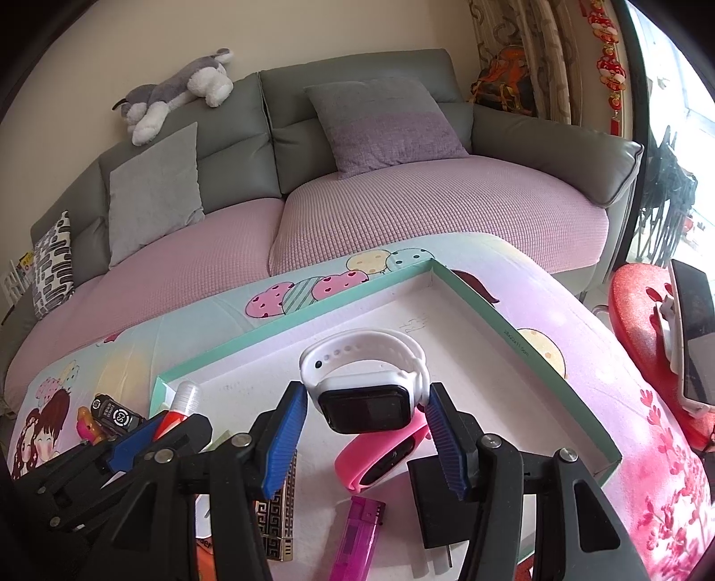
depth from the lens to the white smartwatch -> 10.2 centimetres
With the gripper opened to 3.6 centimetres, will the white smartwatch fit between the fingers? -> nope
